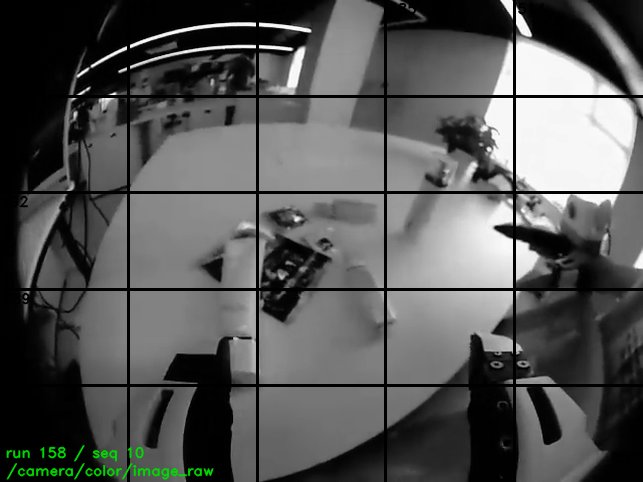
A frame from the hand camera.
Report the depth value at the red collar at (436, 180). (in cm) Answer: approx. 30.2 cm
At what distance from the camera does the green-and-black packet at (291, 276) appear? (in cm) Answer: approx. 26.4 cm
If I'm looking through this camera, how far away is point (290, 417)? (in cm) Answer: approx. 14.4 cm
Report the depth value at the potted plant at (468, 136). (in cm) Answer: approx. 78.2 cm
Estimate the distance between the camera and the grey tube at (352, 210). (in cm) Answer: approx. 37.7 cm
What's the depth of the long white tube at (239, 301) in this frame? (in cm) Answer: approx. 19.2 cm
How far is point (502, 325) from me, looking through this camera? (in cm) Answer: approx. 27.1 cm
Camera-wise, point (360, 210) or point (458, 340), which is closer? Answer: point (458, 340)
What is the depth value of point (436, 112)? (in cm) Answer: approx. 208.8 cm
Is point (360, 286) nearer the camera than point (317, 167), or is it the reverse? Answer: point (360, 286)
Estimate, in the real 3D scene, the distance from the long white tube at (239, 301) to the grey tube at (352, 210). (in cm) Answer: approx. 25.2 cm
